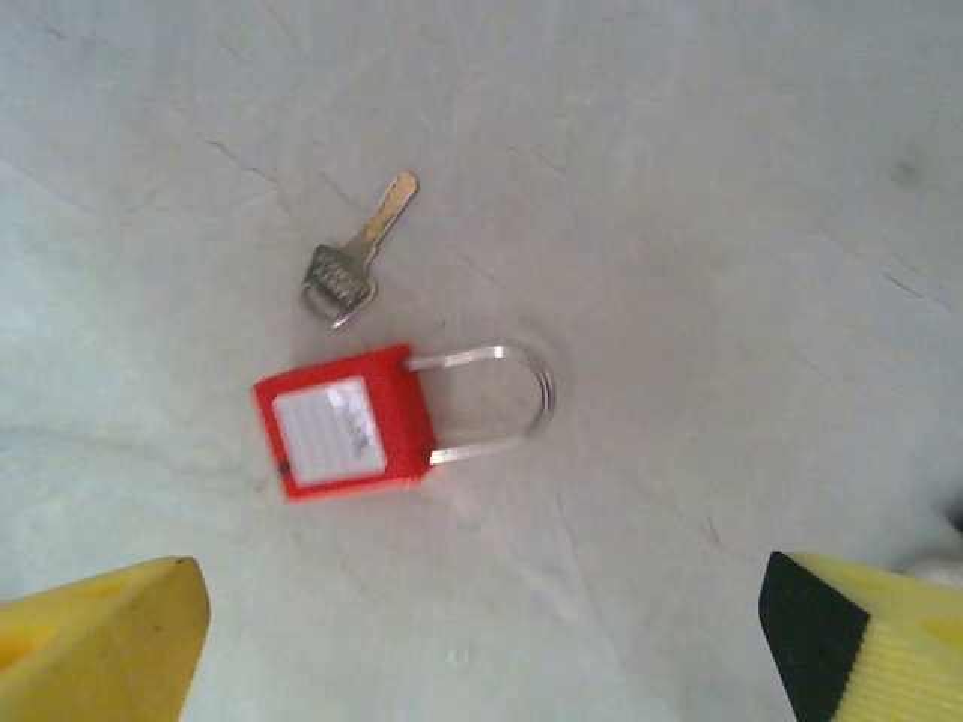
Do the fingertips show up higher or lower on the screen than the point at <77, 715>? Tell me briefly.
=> The fingertips are higher in the photo.
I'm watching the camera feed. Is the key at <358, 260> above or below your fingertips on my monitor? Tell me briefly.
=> In the frame, the key at <358, 260> is above the fingertips.
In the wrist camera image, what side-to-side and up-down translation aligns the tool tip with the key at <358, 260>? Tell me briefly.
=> The offset is 37 mm to the left and 22 mm up.
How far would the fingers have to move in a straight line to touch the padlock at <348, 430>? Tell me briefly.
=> 85 mm in a straight line.
